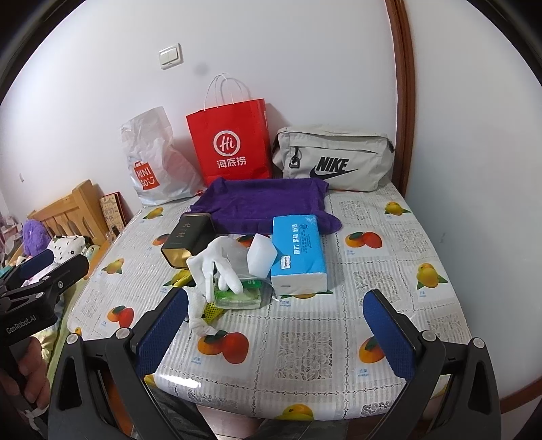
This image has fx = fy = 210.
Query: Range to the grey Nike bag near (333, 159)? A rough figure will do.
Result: 549 mm.
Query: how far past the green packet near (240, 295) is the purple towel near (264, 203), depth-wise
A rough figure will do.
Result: 265 mm.
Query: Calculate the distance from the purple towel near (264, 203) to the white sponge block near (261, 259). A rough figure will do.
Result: 275 mm.
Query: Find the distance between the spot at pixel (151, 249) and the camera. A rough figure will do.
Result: 479 mm.
